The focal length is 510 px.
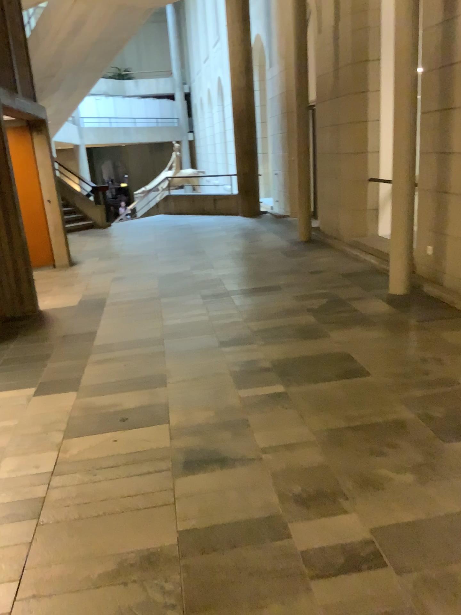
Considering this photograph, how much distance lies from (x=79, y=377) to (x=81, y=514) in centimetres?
158

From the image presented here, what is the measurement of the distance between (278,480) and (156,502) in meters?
0.57

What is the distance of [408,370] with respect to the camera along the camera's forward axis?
3.43 m

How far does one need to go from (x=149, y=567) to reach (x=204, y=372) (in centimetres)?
176

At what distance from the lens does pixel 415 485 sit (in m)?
2.29

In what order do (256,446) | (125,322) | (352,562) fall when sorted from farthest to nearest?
(125,322) > (256,446) > (352,562)

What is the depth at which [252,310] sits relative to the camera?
4871 mm

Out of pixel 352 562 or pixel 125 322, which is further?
pixel 125 322

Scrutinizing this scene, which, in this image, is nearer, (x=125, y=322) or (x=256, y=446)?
(x=256, y=446)

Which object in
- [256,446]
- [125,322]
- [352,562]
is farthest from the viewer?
[125,322]

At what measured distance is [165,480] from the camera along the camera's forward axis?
246 cm

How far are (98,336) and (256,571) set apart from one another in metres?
3.03

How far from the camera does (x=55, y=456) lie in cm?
273

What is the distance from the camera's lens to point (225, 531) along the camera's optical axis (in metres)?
2.11

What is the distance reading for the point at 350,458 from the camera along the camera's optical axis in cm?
251

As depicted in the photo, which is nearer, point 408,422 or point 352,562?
point 352,562

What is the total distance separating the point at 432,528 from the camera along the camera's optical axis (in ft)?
6.68

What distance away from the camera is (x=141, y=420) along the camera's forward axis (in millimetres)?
3045

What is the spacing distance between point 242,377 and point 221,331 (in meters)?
0.93

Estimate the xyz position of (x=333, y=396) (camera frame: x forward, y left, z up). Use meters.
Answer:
(3.15, -0.64, -0.59)

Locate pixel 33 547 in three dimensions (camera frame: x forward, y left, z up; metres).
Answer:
(2.09, 0.80, -1.01)

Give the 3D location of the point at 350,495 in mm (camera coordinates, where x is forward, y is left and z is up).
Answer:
(2260, -533, -854)

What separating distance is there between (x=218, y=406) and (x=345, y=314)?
189 centimetres
